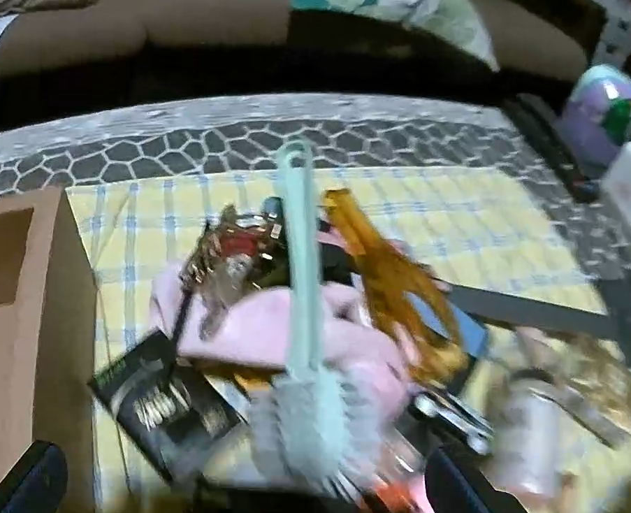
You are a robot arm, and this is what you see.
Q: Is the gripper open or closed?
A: The gripper is open, with its two dark fingertips set wide apart.
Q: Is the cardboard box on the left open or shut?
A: The cardboard box is open on the side that can be seen.
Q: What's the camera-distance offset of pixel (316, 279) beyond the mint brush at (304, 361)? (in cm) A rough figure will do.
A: 4 centimetres.
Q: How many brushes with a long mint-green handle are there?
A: There is one brush with a long mint-green handle.
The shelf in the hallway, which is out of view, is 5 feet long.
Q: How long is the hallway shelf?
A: The hallway shelf is 5 feet long.
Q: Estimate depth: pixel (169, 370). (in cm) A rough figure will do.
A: 21 centimetres.
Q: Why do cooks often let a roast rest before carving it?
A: Resting lets the meat hold on to more of its juices when it is cut.
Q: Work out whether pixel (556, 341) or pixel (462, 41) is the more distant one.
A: Pixel (462, 41).
